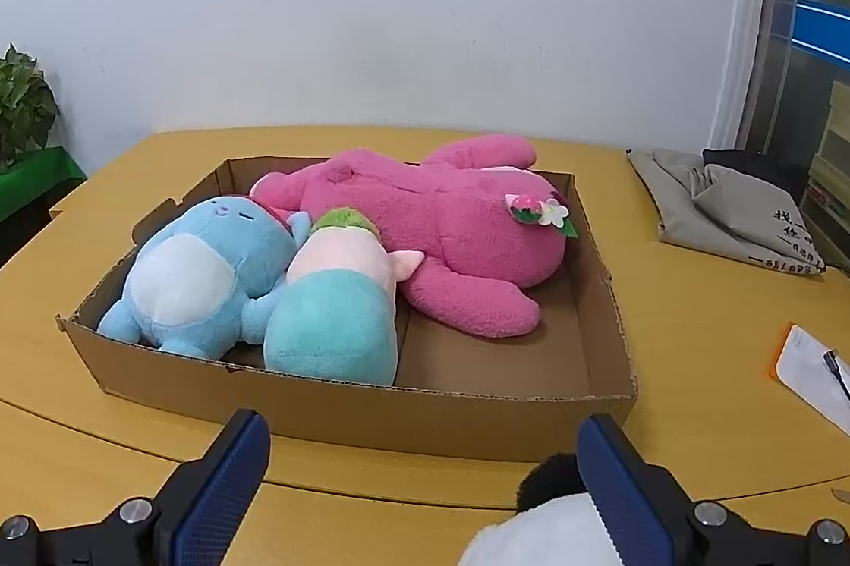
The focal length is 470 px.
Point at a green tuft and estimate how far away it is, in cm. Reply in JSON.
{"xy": [346, 218], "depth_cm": 39.2}
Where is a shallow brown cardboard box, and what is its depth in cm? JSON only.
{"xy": [298, 407], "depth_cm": 30.4}
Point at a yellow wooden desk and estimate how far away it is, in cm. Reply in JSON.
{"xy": [40, 445], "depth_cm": 29.7}
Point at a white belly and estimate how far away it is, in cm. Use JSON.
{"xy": [192, 286], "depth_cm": 34.0}
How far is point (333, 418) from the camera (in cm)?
30.8
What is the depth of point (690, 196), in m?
0.66
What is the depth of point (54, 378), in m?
0.36
